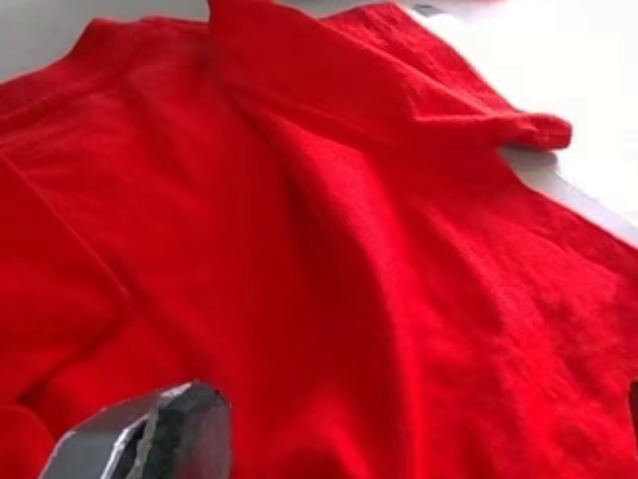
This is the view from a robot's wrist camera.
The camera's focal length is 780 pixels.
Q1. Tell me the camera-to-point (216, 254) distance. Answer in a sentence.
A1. The distance from the camera to point (216, 254) is 0.224 metres.

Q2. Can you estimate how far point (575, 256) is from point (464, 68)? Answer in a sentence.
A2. The real-world distance between point (464, 68) and point (575, 256) is approximately 0.111 metres.

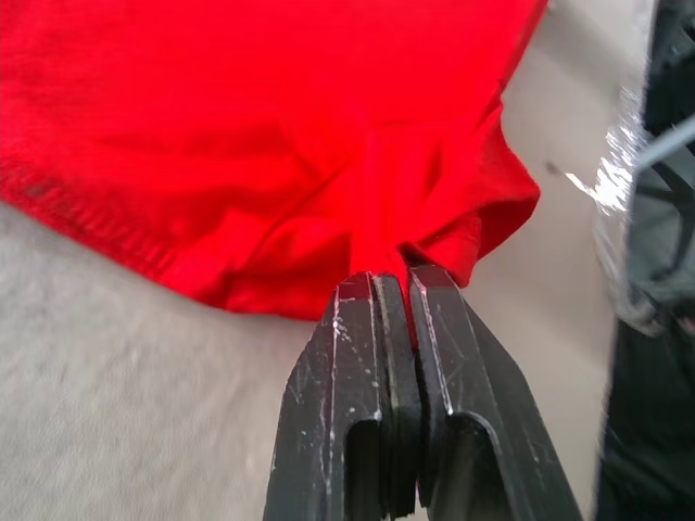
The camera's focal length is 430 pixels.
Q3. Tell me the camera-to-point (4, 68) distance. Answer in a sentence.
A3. The distance from the camera to point (4, 68) is 0.115 metres.

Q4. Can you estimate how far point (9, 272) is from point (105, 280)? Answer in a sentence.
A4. The real-world distance between point (105, 280) and point (9, 272) is approximately 0.019 metres.

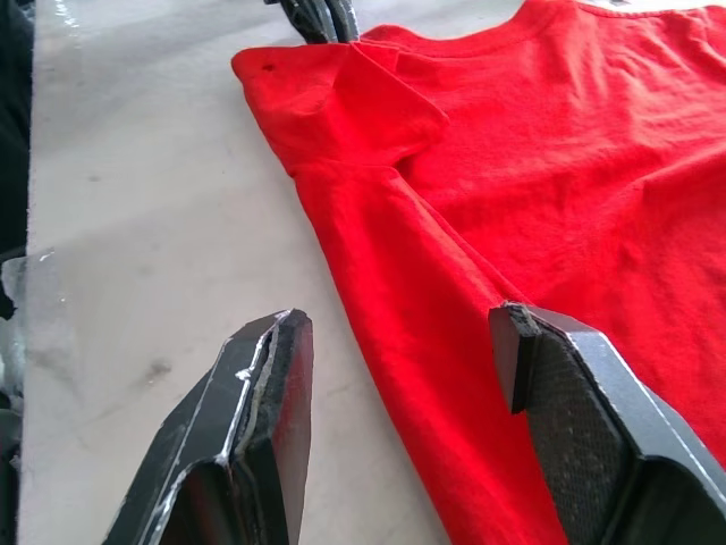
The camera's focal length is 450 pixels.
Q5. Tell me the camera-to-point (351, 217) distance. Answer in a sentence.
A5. The distance from the camera to point (351, 217) is 0.191 metres.

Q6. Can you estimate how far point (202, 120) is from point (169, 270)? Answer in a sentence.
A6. The real-world distance between point (169, 270) and point (202, 120) is approximately 0.104 metres.

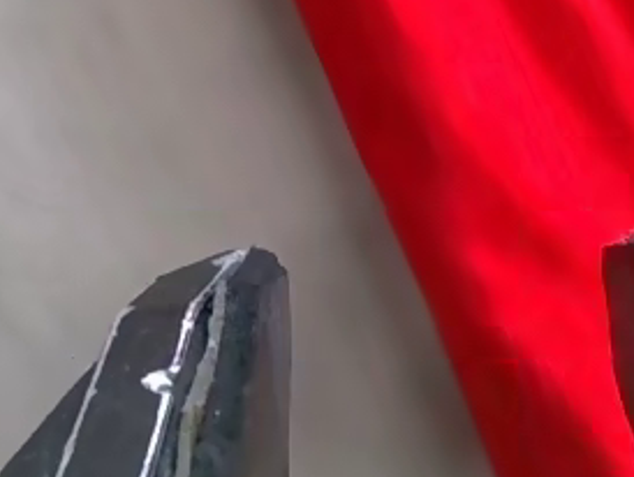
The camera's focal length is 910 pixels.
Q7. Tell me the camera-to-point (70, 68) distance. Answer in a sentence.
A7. The distance from the camera to point (70, 68) is 0.108 metres.

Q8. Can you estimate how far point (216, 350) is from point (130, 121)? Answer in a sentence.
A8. The real-world distance between point (130, 121) and point (216, 350) is approximately 0.044 metres.

